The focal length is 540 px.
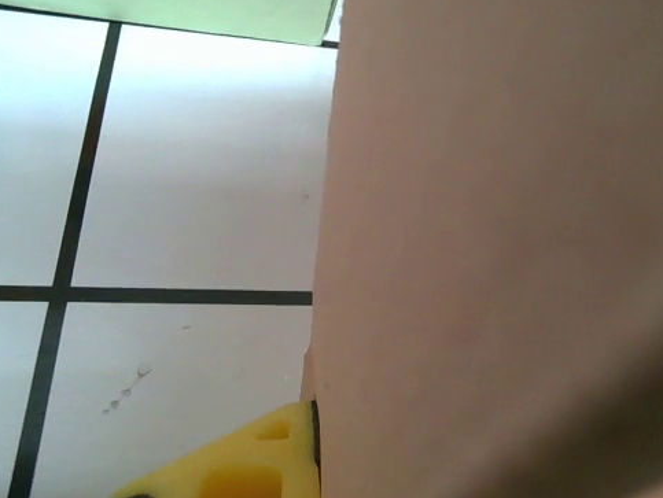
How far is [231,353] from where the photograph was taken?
0.413 feet

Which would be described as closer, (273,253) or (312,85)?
(273,253)

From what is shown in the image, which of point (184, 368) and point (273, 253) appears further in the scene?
point (273, 253)

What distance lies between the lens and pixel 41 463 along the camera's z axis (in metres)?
0.11

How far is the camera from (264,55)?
18.2 centimetres

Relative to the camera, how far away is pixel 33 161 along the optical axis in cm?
14.2

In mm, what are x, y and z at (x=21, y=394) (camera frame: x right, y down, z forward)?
(-64, 30, 112)

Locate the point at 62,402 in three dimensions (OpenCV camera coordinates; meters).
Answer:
(-0.056, 0.032, 0.113)

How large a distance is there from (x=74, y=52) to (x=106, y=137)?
3.6 centimetres

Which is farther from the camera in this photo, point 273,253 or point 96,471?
point 273,253

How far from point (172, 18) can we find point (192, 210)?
7.4cm

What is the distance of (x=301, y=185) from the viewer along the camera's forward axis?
0.16 m

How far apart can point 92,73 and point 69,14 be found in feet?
0.09

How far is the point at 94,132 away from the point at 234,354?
0.250 feet

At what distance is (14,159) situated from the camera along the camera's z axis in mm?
141

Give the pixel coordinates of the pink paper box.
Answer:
(548, 221)

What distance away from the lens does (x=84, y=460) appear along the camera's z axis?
0.11 meters

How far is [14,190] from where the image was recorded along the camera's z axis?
0.14 meters
